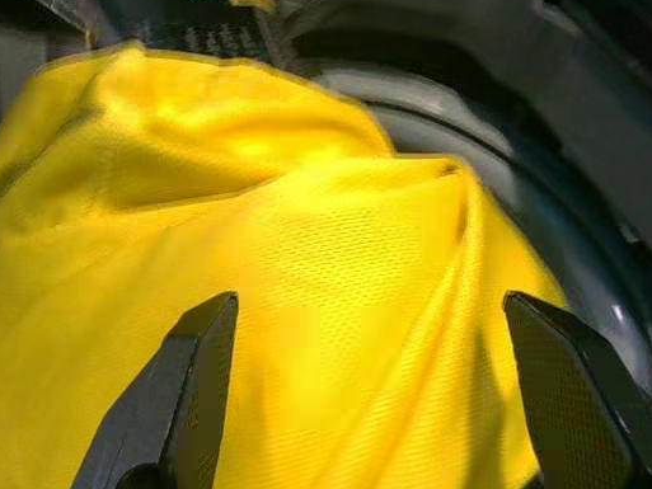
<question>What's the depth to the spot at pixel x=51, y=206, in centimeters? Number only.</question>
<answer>16.5</answer>
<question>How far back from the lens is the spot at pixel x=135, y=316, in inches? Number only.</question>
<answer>5.1</answer>
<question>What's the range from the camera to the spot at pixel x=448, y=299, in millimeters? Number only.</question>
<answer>132</answer>
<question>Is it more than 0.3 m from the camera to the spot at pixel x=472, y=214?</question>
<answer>Nope</answer>
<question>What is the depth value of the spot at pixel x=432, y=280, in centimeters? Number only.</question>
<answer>13.4</answer>
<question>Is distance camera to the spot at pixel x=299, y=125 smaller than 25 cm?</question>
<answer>Yep</answer>
